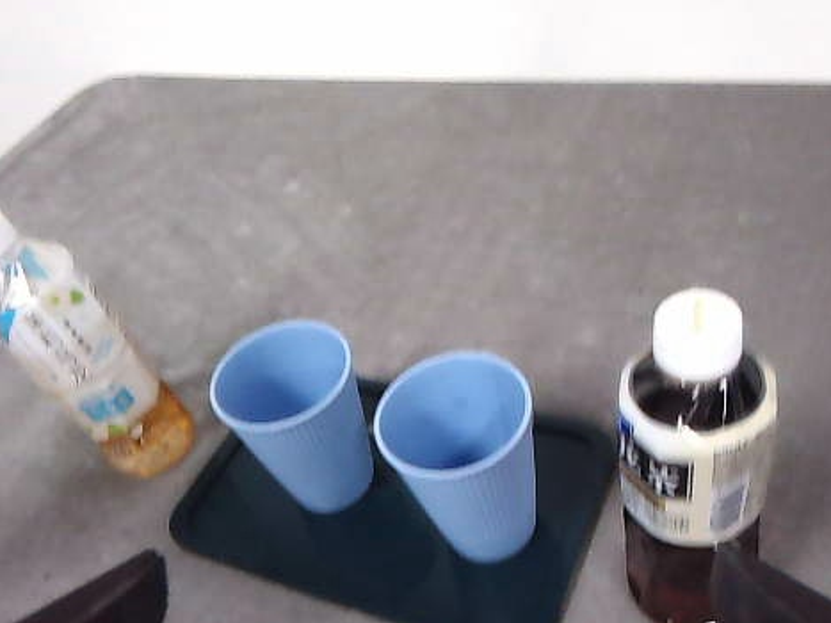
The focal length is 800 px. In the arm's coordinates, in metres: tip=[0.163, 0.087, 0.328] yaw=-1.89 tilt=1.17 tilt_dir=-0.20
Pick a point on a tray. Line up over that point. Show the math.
Tray: at (390, 552)
Spot straight below the gripper: below the image
Error right in the image ≈ -0.109 m
Error up in the image ≈ 0.202 m
Image right, in the arm's axes = (cos(yaw), sin(yaw)) = (cos(-1.89), sin(-1.89)) = (-0.314, -0.949)
Image up, in the arm's axes = (-sin(yaw), cos(yaw)) = (0.949, -0.314)
Move = error right × image right + error up × image up = -0.109 × (-0.314, -0.949) + 0.202 × (0.949, -0.314) = (0.226, 0.040) m
New position = tip + move = (0.163, 0.087) + (0.226, 0.040) = (0.389, 0.127) m
Distance to move = √(0.226² + 0.040²) = 0.230 m
Lined up to begin with (within 0.02 m)? 0.230 ≥ 0.02, so no
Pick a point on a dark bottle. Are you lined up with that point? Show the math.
Dark bottle: at (691, 454)
Spot straight below the gripper: below the image
Error right in the image ≈ 0.058 m
Error up in the image ≈ 0.128 m
Image right, in the arm's axes = (cos(yaw), sin(yaw)) = (cos(-1.89), sin(-1.89)) = (-0.314, -0.949)
Image up, in the arm's axes = (-sin(yaw), cos(yaw)) = (0.949, -0.314)
Move = error right × image right + error up × image up = 0.058 × (-0.314, -0.949) + 0.128 × (0.949, -0.314) = (0.103, -0.095) m
New position = tip + move = (0.163, 0.087) + (0.103, -0.095) = (0.266, -0.008) m
Distance to move = √(0.103² + (-0.095)²) = 0.140 m
Lined up (within 0.02 m)? 0.140 ≥ 0.02, so no
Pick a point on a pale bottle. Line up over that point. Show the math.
Pale bottle: at (72, 347)
Spot straight below the gripper: below the image
Error right in the image ≈ -0.266 m
Error up in the image ≈ 0.282 m
Image right, in the arm's axes = (cos(yaw), sin(yaw)) = (cos(-1.89), sin(-1.89)) = (-0.314, -0.949)
Image up, in the arm's axes = (-sin(yaw), cos(yaw)) = (0.949, -0.314)
Move = error right × image right + error up × image up = -0.266 × (-0.314, -0.949) + 0.282 × (0.949, -0.314) = (0.351, 0.164) m
New position = tip + move = (0.163, 0.087) + (0.351, 0.164) = (0.514, 0.251) m
Distance to move = √(0.351² + 0.164²) = 0.387 m
Lined up to begin with (within 0.02 m)? 0.387 ≥ 0.02, so no
